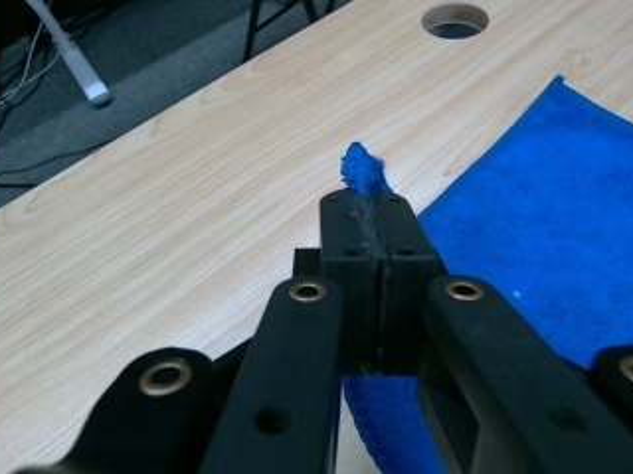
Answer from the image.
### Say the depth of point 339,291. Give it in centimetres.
7.9

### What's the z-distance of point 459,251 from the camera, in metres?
0.212

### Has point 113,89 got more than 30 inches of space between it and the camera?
Yes

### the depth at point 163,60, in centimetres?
151.9

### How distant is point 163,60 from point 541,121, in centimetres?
154.0

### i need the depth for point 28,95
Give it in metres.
1.514

